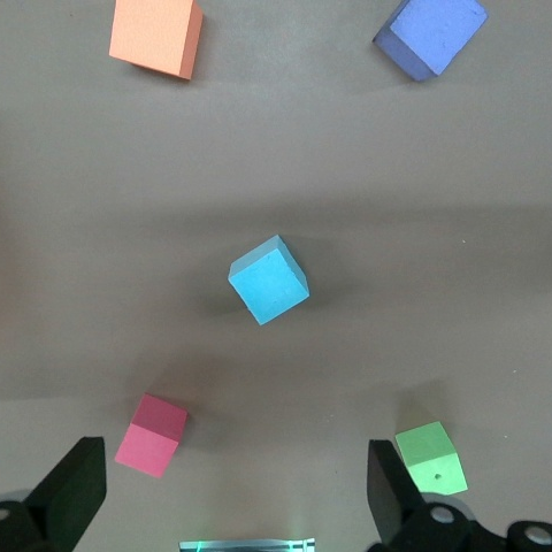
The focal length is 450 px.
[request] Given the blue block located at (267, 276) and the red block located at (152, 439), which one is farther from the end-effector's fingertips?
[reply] the red block
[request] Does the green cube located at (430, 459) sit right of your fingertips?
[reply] yes
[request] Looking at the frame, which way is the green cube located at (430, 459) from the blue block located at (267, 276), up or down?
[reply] down
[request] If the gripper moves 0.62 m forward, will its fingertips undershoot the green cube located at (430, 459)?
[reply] no
